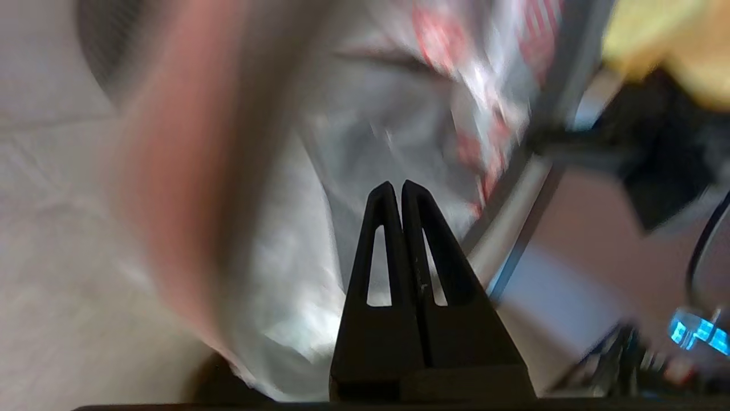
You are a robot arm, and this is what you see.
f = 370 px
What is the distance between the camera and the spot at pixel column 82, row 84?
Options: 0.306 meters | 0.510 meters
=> 0.306 meters
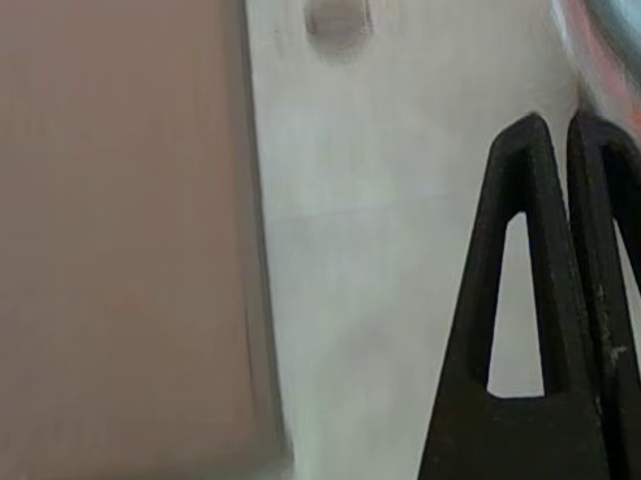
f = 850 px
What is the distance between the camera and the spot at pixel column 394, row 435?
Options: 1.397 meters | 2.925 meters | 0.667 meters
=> 0.667 meters
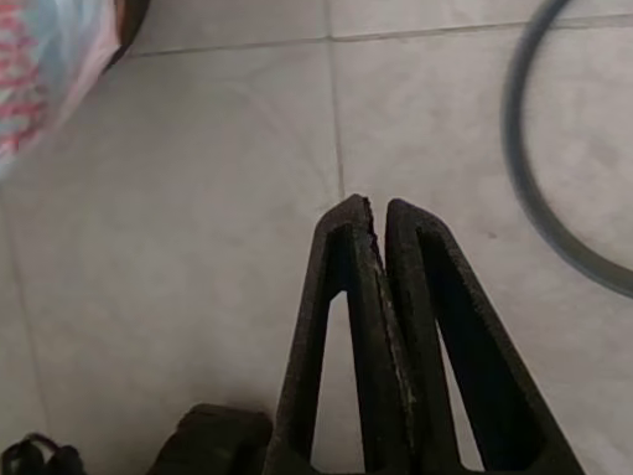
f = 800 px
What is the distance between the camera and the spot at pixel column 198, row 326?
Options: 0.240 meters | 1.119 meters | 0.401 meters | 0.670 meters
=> 0.670 meters
